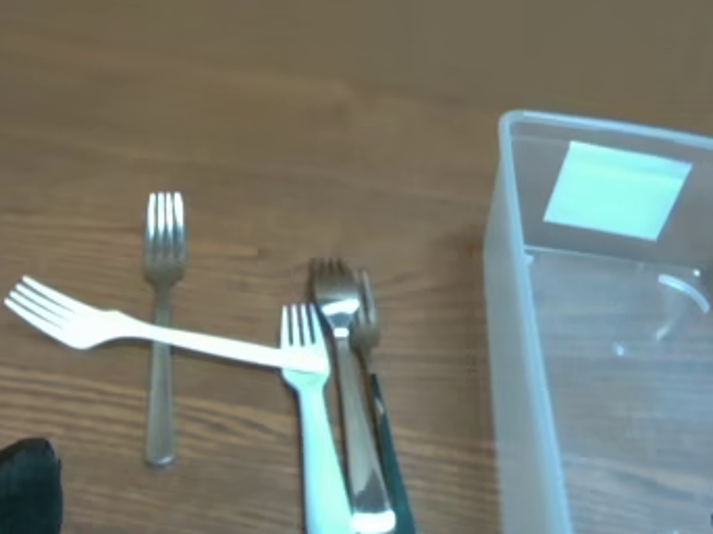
[request] How far does the camera sit from point (443, 46)?
[reply] 59.2 cm
[request] Depth of point (46, 169) from the viewer?
[reply] 48.0 cm
[request] Say the depth of point (593, 385).
[reply] 38.5 cm
